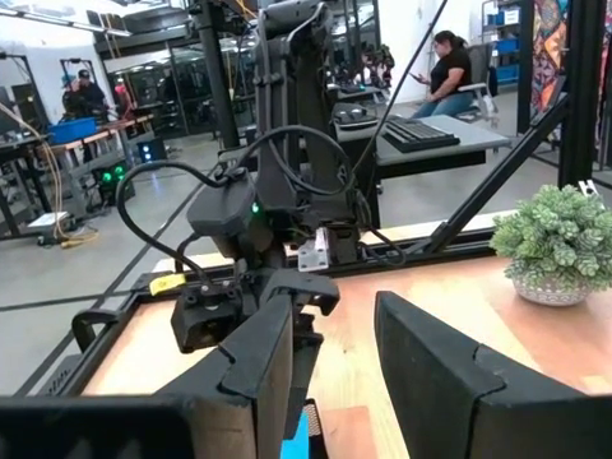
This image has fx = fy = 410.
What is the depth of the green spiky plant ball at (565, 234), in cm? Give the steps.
Physical size ≈ 12.1 cm
Opposite edges: (562, 286), (568, 186)
Apparent size = √((568 − 562)² + (286 − 186)²) = 100 px
Depth = focal length × physical size ÷ apparent size = 410 × 12.1 ÷ 100 = 49.6 cm
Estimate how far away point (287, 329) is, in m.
0.09
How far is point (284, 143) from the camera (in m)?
0.45
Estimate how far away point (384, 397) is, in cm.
43.0
